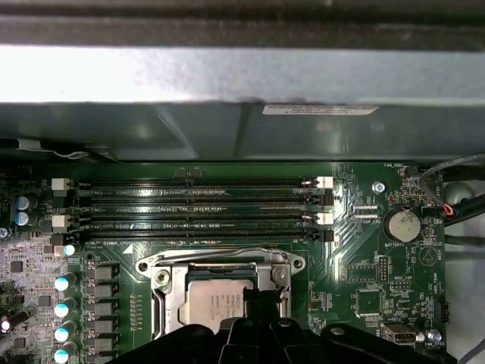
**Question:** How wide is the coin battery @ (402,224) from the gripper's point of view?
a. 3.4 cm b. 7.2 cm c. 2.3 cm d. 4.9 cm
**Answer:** c

